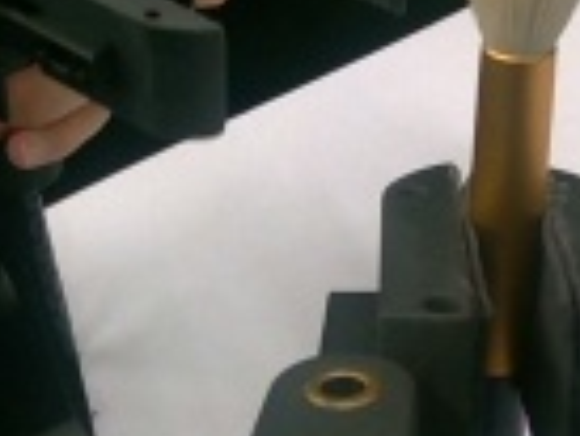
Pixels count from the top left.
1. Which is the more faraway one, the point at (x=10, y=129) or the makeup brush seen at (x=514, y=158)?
Of the pair the point at (x=10, y=129) and the makeup brush seen at (x=514, y=158), the one farther out is the point at (x=10, y=129).
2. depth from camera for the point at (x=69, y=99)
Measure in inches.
The point at (x=69, y=99) appears at a camera distance of 9.9 inches.
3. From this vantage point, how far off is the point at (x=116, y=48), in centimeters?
Along the camera's viewing axis, the point at (x=116, y=48) is 16.4 centimeters out.
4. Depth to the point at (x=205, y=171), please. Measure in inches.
The point at (x=205, y=171) has a depth from the camera of 19.7 inches.
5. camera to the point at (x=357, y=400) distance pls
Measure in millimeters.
The depth of the point at (x=357, y=400) is 66 millimeters.
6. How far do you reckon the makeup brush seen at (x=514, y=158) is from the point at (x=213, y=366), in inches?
The Euclidean distance from the makeup brush seen at (x=514, y=158) to the point at (x=213, y=366) measures 11.1 inches.
